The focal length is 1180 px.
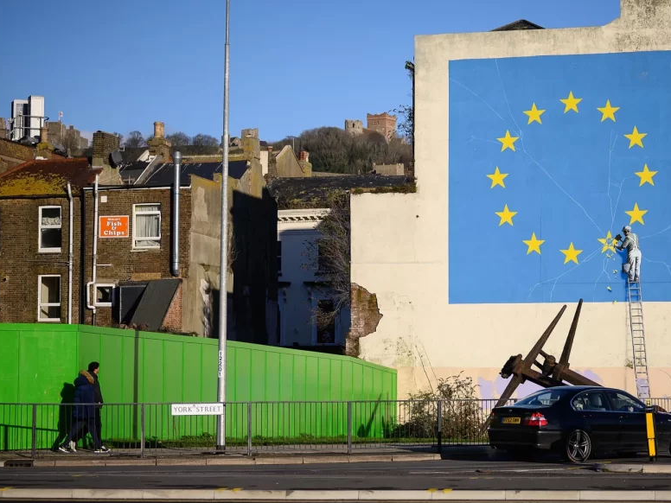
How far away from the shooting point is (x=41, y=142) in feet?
187

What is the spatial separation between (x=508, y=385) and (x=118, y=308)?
1751 cm

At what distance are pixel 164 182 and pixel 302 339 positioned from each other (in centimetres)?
1641

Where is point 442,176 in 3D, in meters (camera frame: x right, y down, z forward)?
(3.92, -2.74, 43.01)

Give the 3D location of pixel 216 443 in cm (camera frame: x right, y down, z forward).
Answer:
(-271, 439, 2710)

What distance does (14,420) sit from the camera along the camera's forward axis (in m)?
27.5

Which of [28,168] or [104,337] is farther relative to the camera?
[28,168]

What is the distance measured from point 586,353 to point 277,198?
29426mm

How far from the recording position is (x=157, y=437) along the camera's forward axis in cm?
2864

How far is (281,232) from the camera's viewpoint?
64.4 m

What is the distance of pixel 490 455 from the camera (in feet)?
85.8

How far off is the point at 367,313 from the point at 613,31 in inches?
536

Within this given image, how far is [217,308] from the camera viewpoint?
51.2 meters

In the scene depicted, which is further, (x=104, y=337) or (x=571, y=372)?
(x=571, y=372)

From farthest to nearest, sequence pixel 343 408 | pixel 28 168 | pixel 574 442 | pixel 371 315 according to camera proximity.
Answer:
1. pixel 28 168
2. pixel 371 315
3. pixel 343 408
4. pixel 574 442

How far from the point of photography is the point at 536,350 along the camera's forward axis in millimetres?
35774

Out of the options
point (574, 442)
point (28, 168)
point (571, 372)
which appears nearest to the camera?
point (574, 442)

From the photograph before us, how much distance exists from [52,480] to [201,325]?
2900cm

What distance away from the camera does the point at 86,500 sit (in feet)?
53.3

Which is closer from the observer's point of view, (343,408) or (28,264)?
(343,408)

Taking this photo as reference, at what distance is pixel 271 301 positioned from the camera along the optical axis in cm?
5935

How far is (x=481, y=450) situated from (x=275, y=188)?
4461cm

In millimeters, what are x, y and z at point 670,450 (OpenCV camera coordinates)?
(7144, 4255, 24832)
